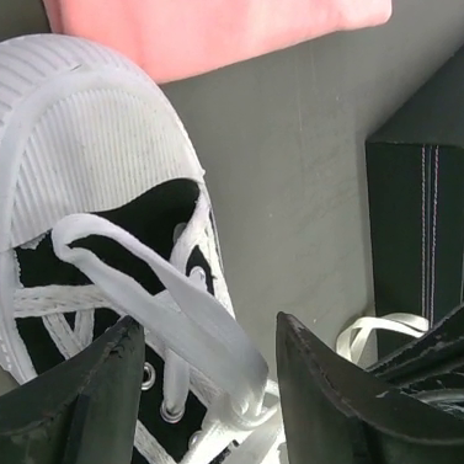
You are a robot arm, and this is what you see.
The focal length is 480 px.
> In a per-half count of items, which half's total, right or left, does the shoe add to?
left
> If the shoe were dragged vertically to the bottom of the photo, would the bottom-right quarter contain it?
no
